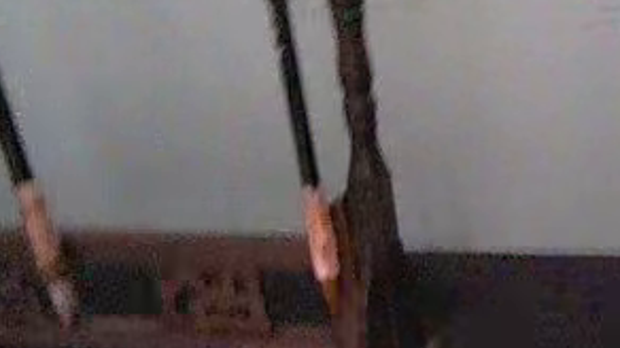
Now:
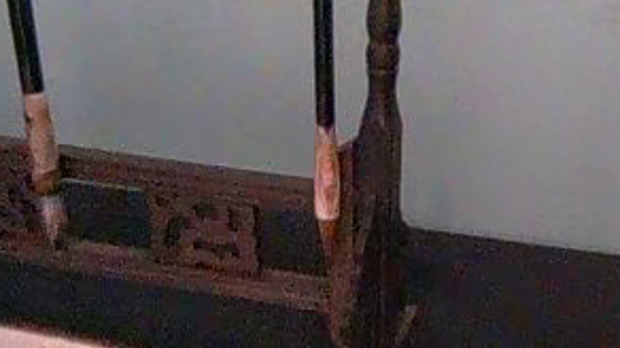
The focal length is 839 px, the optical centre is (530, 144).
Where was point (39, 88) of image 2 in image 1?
[28, 176]
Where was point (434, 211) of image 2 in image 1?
[452, 231]
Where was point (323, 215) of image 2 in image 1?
[324, 272]
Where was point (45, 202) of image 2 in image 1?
[55, 286]
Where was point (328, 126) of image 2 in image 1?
[314, 185]
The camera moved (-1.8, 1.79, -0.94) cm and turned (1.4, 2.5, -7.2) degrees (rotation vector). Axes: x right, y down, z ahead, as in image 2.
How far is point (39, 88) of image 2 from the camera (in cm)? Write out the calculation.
Match in image 1: (28, 176)
Lens distortion: small
Without the rotation = (28, 176) rotated by (-1.4, -2.5, 7.2) degrees = (-25, 130)
Shift in x = -25 - 39 = -64 px
Pixels from centre = -25 - 530 = -555 px
Depth = (focal length * move right - pixels from centre * move ahead) / shift = (839 * (-1.8) - (-555) * (-0.94)) / (-64) = (-1510.2 - 521.7) / (-64) = -2031.9 / (-64) = 31.7 cm
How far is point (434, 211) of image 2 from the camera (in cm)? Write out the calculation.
Match in image 1: (452, 231)
Lens distortion: small
Without the rotation = (452, 231) rotated by (-1.4, -2.5, 7.2) degrees = (403, 239)
Shift in x = 403 - 434 = -31 px
Pixels from centre = 403 - 530 = -127 px
Depth = (focal length * move right - pixels from centre * move ahead) / shift = (839 * (-1.8) - (-127) * (-0.94)) / (-31) = (-1510.2 - 119.38) / (-31) = -1629.58 / (-31) = 52.6 cm
